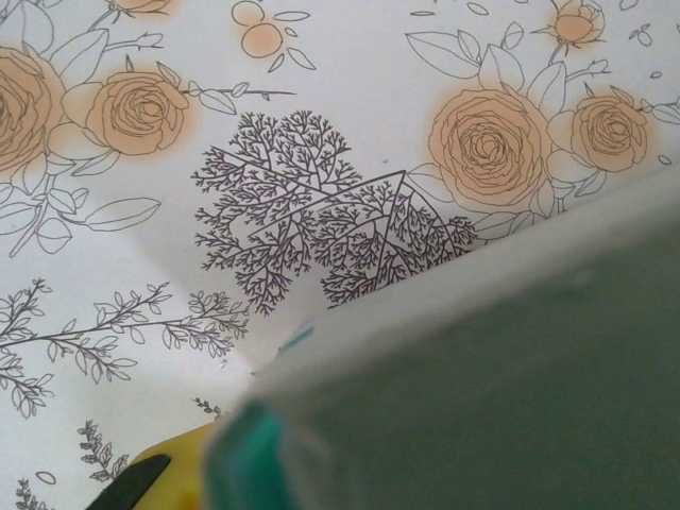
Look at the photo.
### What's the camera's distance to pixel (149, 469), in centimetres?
Depth: 6.1 centimetres.

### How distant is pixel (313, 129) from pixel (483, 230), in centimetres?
6.0 centimetres or so.

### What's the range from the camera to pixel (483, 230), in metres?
Roughly 0.125 metres.

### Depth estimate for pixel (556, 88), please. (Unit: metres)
It's about 0.134 metres away.

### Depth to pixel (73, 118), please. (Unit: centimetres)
It's about 11.8 centimetres away.

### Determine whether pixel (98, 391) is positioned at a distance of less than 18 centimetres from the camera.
Yes.

